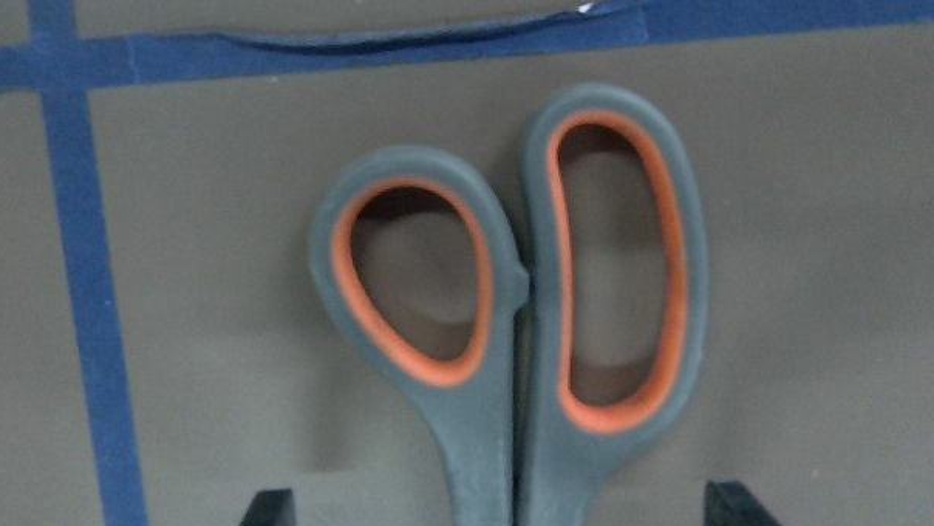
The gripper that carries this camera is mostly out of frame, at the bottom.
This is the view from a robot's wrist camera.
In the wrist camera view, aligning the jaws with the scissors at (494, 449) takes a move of 0 cm left and 2 cm up.
